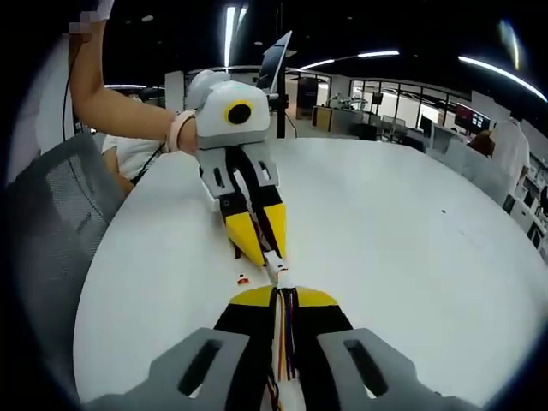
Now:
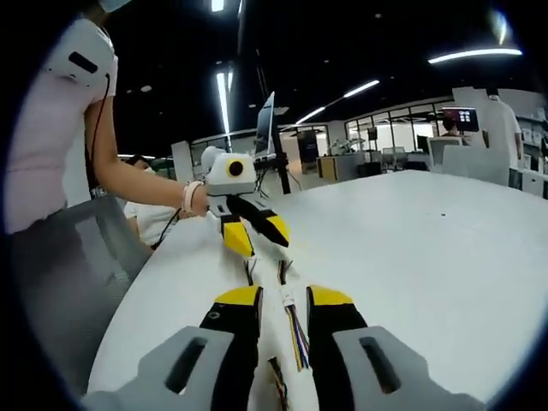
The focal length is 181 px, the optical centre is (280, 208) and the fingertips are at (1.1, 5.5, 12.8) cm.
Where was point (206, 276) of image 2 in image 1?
[192, 239]
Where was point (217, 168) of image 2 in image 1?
[213, 110]
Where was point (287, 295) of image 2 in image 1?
[277, 275]
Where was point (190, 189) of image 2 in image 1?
[178, 124]
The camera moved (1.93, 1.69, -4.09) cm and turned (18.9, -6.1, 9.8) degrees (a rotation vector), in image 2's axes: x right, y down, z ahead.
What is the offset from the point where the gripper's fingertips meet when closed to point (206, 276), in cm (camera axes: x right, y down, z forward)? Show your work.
Match in image 1: (192, 239)
Lens distortion: too large to triangulate
Estimated depth ≈ 23.1 cm
Right of the camera ≈ -10.6 cm
Down from the camera ≈ 9.8 cm
From the fingertips = (right, down, depth) − fingertips = (-10.6, 9.8, 23.1) − (1.1, 5.5, 12.8) = (-11.7, 4.3, 10.3) cm
Between the fingers? no
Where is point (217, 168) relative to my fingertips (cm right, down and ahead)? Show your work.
Match in image 1: (213, 110)
Lens distortion: too large to triangulate
Estimated depth ≈ 25.1 cm
Right of the camera ≈ -9.2 cm
Down from the camera ≈ -5.9 cm
From the fingertips = (right, down, depth) − fingertips = (-9.2, -5.9, 25.1) − (1.1, 5.5, 12.8) = (-10.3, -11.4, 12.3) cm
Between the fingers? no
